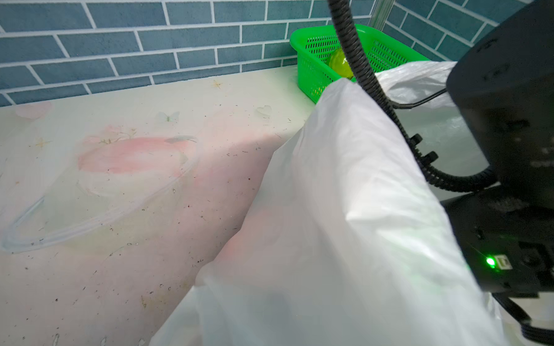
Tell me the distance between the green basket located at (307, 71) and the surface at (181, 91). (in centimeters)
around 27 cm
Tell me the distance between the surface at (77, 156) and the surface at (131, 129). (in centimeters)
around 9 cm
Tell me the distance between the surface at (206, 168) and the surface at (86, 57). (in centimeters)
around 32 cm
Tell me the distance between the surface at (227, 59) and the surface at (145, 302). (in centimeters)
around 51 cm
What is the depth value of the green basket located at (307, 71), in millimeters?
around 457 mm
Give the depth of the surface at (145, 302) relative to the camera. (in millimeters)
around 225 mm
